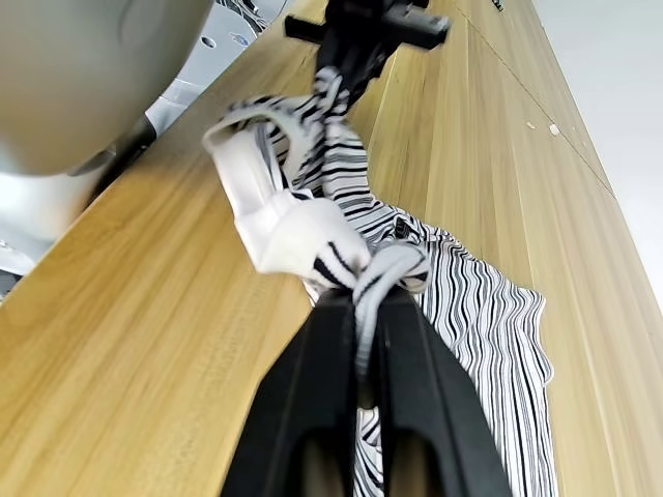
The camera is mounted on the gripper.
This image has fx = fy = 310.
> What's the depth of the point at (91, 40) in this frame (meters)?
Roughly 0.088 meters
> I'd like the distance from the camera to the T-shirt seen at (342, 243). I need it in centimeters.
Roughly 9.3 centimeters
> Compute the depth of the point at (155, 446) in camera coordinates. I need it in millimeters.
Roughly 154 millimeters
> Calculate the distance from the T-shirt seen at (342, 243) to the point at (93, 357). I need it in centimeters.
Roughly 14.5 centimeters
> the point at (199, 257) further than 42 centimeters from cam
No
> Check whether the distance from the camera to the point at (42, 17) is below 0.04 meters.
No
